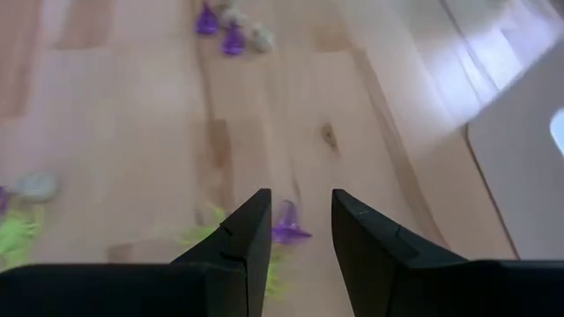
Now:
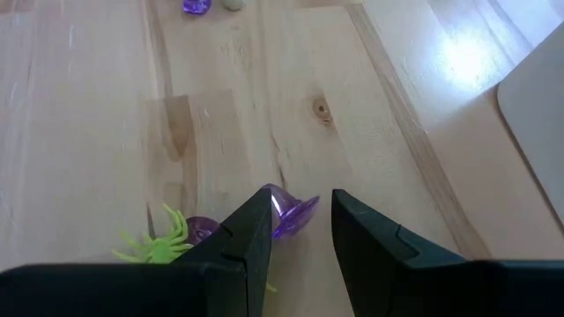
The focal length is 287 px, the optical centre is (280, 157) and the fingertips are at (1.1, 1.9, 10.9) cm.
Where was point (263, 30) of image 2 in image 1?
[286, 69]
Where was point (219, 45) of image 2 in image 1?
[251, 80]
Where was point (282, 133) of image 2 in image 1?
[298, 154]
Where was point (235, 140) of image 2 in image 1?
[261, 157]
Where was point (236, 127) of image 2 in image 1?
[263, 146]
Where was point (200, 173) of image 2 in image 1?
[235, 181]
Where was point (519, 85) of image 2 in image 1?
[487, 124]
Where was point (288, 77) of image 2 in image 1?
[303, 108]
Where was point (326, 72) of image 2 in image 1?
[333, 105]
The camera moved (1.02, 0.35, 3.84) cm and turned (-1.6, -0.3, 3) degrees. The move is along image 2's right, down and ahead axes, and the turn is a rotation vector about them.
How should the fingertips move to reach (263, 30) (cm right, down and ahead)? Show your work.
Same point in image 1: (286, 69)
Lens distortion: small
Corrected for the turn = (286, 69) rotated by (1.6, 0.3, -3) degrees = (283, 60)
Disparity in y = 60 − 30 = 30 px
Pixels from centre = 60 − 157 = -97 px
Depth = (focal length × move down − pixels from centre × move ahead) / disparity = (287 × 0.35 − (-97) × 3.84) / 30 = (100.45 − (-372.48)) / 30 = 472.93 / 30 = 15.8 cm
Right of the camera = (x − centre x) × depth / focal length = (263 − 280) × 15.8 / 287 = -0.9 cm
Down from the camera = (y − centre y) × depth / focal length = (30 − 157) × 15.8 / 287 = -7.0 cm
From the fingertips = (right, down, depth) − fingertips = (-0.9, -7.0, 15.8) − (1.1, 1.9, 10.9) = (-2.0, -8.9, 4.9) cm
Would closing now pinch that exact spot? no
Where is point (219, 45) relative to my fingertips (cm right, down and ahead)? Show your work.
Same point in image 1: (251, 80)
Lens distortion: small
Corrected for the turn = (251, 80) rotated by (1.6, 0.3, -3) degrees = (248, 73)
Disparity in x = 248 − 219 = 29 px
Pixels from centre = 248 − 280 = -32 px
Depth = (focal length × move right − pixels from centre × move ahead) / disparity = (287 × 1.02 − (-32) × 3.84) / 29 = (292.74 − (-122.88)) / 29 = 415.62 / 29 = 14.3 cm
Right of the camera = (x − centre x) × depth / focal length = (219 − 280) × 14.3 / 287 = -3.0 cm
Down from the camera = (y − centre y) × depth / focal length = (45 − 157) × 14.3 / 287 = -5.6 cm
From the fingertips = (right, down, depth) − fingertips = (-3.0, -5.6, 14.3) − (1.1, 1.9, 10.9) = (-4.1, -7.5, 3.4) cm
Would closing now pinch that exact spot? no
